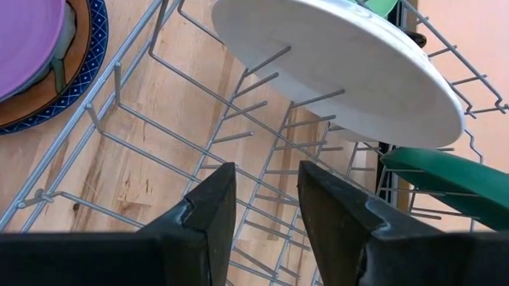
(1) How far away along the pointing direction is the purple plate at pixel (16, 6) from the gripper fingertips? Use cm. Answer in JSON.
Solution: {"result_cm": 17.0}
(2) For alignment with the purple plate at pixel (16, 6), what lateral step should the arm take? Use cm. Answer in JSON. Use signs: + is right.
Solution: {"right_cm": -20.8}
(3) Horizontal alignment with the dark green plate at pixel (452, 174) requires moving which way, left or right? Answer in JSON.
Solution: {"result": "right"}
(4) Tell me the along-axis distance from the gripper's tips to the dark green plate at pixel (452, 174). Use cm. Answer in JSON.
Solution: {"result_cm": 14.3}
